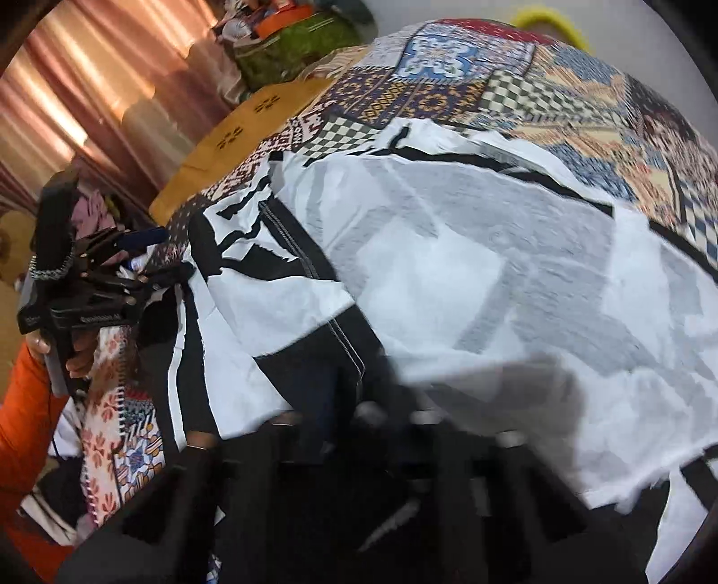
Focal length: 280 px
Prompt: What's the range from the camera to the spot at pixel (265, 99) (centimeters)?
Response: 58.7 cm

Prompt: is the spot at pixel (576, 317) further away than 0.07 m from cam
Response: Yep

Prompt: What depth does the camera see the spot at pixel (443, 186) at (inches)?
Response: 5.8 in

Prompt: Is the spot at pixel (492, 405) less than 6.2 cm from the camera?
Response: Nope

